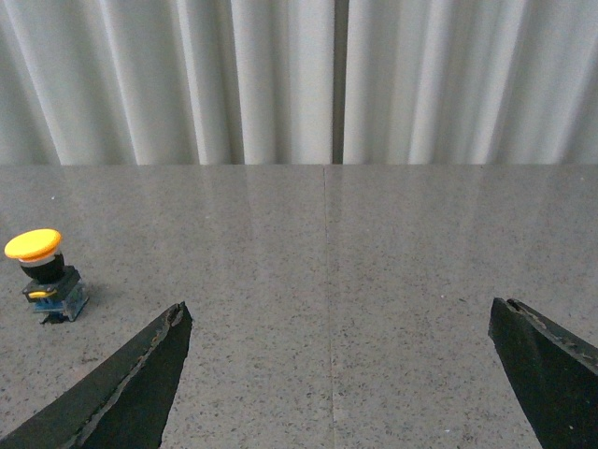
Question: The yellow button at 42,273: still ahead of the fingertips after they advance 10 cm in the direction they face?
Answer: Yes

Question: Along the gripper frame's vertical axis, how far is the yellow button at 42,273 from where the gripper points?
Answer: Down 11.1 cm

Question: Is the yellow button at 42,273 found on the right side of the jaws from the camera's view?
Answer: No

